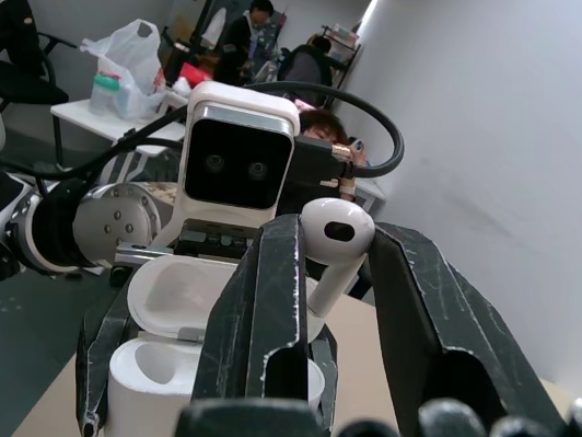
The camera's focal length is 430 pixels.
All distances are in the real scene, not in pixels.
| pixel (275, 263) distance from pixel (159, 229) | 7.9 inches |
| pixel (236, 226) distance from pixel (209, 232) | 0.5 inches |
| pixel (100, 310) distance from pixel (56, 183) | 8.5 inches |
